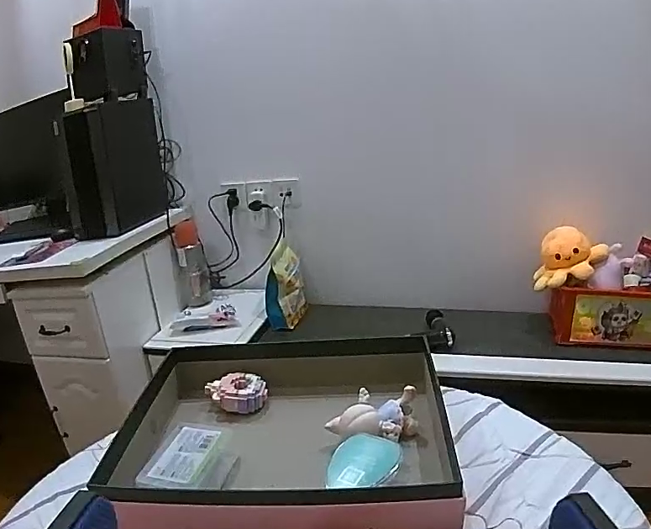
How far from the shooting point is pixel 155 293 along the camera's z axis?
143.0 centimetres

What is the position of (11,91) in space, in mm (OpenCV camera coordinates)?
(-1201, -724, 1675)

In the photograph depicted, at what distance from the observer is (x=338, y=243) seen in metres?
1.540

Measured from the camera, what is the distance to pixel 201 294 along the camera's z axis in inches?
61.65

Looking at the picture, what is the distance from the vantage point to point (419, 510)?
1.054ft

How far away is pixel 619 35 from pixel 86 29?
1446 mm

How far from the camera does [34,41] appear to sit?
1.589 m

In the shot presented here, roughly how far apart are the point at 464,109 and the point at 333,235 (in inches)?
20.83

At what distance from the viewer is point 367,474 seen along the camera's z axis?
0.362m

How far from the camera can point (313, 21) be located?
136.2 centimetres

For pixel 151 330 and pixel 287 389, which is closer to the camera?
pixel 287 389

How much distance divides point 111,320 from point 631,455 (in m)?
1.367

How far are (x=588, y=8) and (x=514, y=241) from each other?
71.4cm

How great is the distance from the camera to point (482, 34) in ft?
4.139

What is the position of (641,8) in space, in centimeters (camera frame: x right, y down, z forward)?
(84.8, -74.7, 111.1)

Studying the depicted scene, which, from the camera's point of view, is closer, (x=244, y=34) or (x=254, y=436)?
(x=254, y=436)

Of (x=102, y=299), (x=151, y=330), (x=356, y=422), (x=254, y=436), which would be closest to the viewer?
(x=356, y=422)

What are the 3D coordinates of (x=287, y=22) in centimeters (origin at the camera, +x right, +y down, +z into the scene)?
(-10.7, -70.3, 137.9)

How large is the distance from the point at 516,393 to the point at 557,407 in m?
0.116

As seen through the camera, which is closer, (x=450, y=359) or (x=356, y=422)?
(x=356, y=422)

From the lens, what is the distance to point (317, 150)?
4.839 ft

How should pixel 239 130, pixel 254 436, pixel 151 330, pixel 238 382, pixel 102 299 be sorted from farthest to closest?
pixel 239 130 > pixel 151 330 > pixel 102 299 > pixel 238 382 > pixel 254 436

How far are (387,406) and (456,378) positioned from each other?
75.6 cm
